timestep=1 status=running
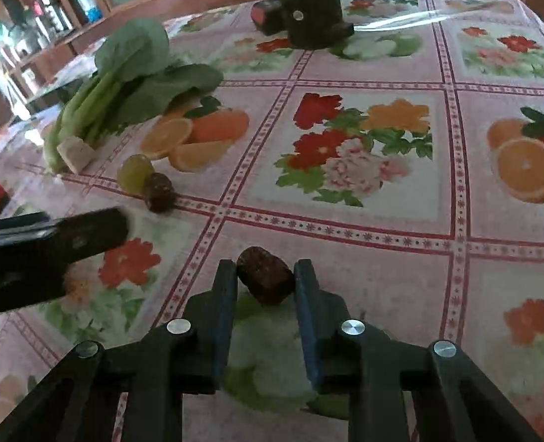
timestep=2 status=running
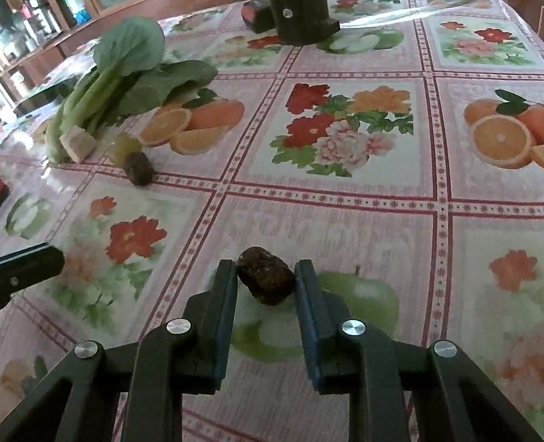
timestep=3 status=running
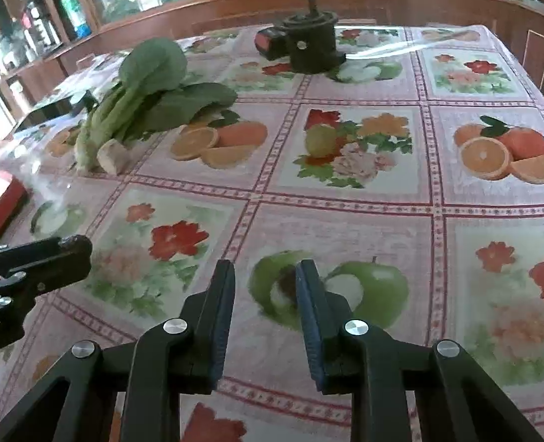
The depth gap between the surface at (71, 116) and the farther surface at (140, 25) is 0.661 m.
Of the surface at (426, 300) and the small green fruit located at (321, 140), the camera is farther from the small green fruit located at (321, 140).
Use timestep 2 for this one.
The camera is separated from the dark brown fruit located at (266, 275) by 0.121 m.
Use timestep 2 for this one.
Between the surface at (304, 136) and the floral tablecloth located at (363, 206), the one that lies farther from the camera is the surface at (304, 136).
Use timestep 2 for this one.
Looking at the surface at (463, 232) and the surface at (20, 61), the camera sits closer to the surface at (463, 232).
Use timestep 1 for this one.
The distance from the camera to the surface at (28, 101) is 0.421 m.
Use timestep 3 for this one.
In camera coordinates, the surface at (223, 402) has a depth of 0.131 m.
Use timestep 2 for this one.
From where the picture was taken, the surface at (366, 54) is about 0.225 m away.
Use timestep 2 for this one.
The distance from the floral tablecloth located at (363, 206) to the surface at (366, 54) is 0.160 m.
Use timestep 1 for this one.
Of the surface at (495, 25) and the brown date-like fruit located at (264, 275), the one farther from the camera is the surface at (495, 25).
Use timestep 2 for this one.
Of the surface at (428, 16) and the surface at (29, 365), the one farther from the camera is the surface at (428, 16).
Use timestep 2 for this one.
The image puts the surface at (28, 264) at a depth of 0.129 m.
